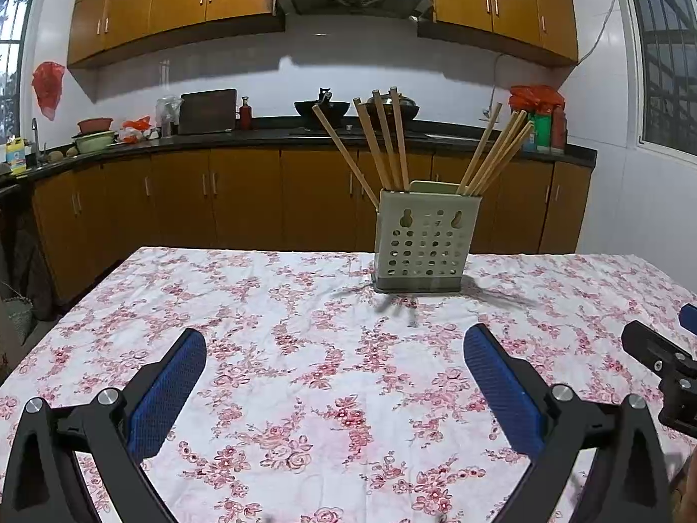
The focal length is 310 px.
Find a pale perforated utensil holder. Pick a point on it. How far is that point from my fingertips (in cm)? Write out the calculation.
Where the fingertips would meet: at (334, 320), depth ≈ 13.1 cm
Pale perforated utensil holder: at (424, 227), depth ≈ 38.8 cm
Ahead = object depth - fingertip depth = 38.8 - 13.1 = 25.7 cm
Right of the fingertips ≈ 11.5 cm
Down from the fingertips ≈ -5.0 cm
Distance = √(ahead² + right² + down²) = √(25.7² + 11.5² + (-5.0)²) = 28.6 cm
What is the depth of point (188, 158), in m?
1.471
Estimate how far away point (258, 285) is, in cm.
42.7
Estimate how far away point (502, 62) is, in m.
1.774
